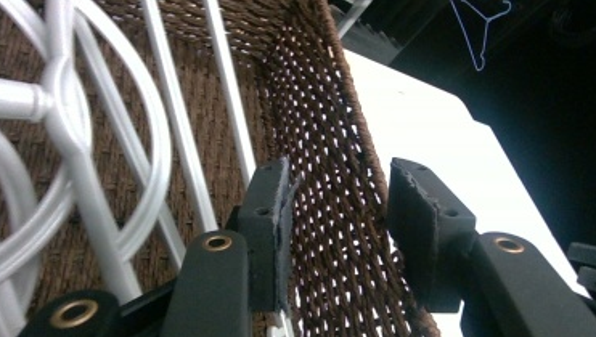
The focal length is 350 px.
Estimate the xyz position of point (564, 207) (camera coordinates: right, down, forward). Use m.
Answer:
(0.949, 0.141, 1.199)

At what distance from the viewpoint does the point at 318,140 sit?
0.27m

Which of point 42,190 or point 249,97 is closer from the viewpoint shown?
point 42,190

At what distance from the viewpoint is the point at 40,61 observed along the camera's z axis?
0.840 feet

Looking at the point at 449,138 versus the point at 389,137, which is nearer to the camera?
the point at 389,137

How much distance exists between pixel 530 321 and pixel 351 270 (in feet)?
0.56

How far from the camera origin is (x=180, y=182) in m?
0.27

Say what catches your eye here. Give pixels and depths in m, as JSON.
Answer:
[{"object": "basket", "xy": [323, 124], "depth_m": 0.261}]

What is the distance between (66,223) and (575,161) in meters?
1.52

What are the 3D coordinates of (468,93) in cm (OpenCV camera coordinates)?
(77.3, -33.8, 154.7)

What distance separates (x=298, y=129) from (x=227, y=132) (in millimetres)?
66

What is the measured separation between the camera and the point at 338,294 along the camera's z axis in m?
0.23

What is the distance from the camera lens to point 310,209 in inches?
10.36

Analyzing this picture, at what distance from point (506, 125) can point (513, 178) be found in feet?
3.05

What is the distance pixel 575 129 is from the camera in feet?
4.05

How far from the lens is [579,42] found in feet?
4.14

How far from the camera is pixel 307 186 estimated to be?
27.1 cm

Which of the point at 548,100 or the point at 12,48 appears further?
the point at 548,100
